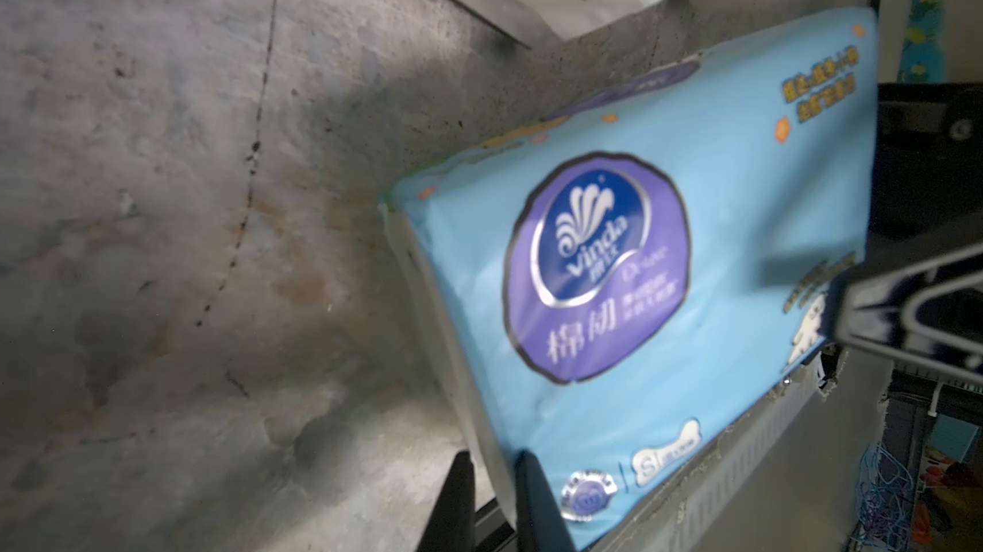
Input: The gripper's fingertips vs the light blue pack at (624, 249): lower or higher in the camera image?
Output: Lower.
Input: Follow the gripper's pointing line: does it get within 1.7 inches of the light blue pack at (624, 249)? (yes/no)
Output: No.
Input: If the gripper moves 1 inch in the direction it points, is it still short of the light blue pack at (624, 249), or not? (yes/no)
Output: No.
